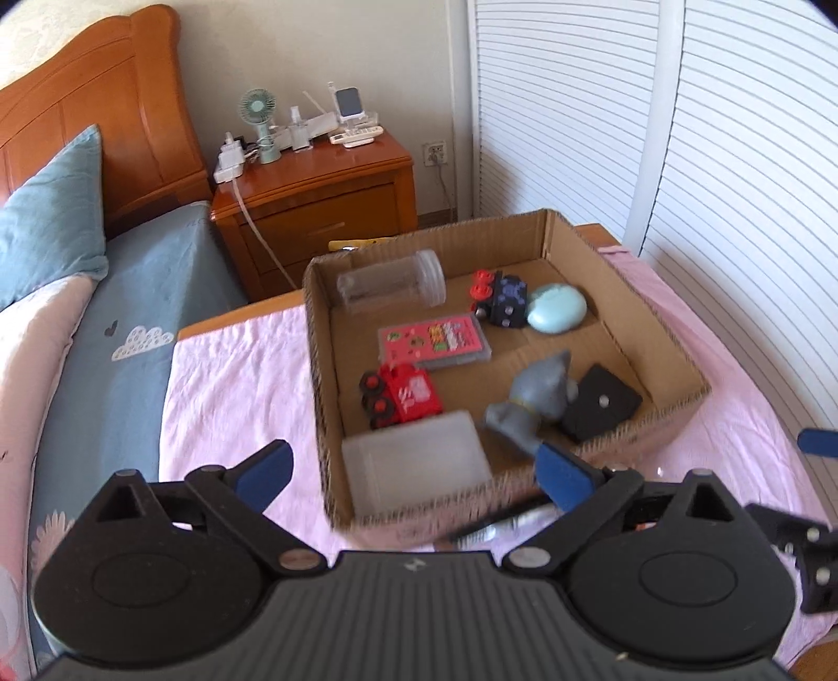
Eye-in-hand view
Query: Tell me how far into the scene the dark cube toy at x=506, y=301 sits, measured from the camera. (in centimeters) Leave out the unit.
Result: 32.2
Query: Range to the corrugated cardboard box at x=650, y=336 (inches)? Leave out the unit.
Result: 10.2
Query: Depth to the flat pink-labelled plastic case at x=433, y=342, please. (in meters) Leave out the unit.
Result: 0.319
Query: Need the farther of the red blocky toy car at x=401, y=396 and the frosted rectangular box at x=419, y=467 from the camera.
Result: red blocky toy car
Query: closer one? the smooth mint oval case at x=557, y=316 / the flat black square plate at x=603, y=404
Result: flat black square plate
